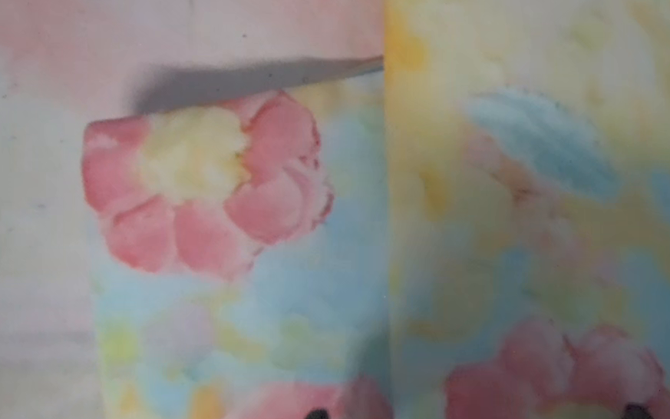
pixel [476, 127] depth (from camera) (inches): 3.7
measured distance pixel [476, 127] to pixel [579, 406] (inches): 2.0
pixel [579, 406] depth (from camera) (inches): 3.5
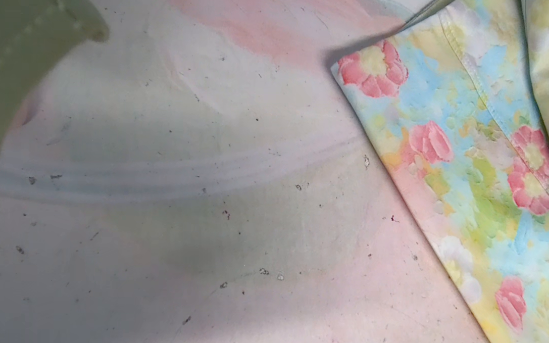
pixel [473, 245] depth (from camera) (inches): 8.0
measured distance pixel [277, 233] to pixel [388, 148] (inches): 3.4
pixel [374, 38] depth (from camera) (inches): 9.2
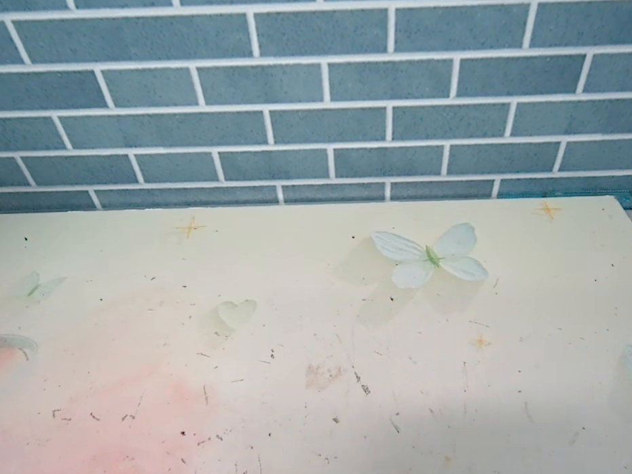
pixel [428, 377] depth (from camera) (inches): 13.1
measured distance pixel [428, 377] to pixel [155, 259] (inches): 11.3
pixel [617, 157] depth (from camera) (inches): 19.6
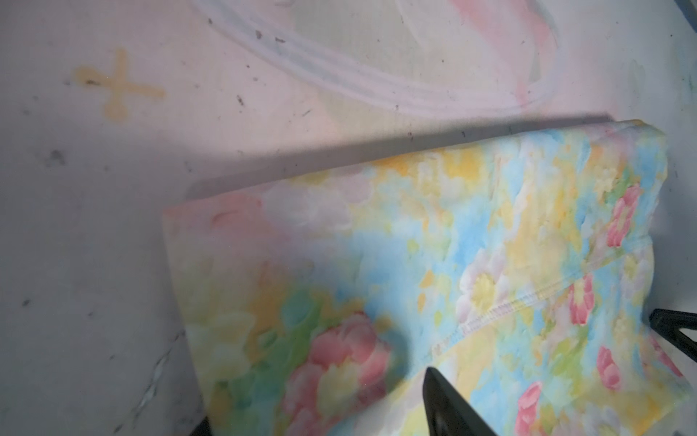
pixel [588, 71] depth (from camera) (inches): 8.7
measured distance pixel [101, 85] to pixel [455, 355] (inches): 6.7
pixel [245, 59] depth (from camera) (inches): 3.8
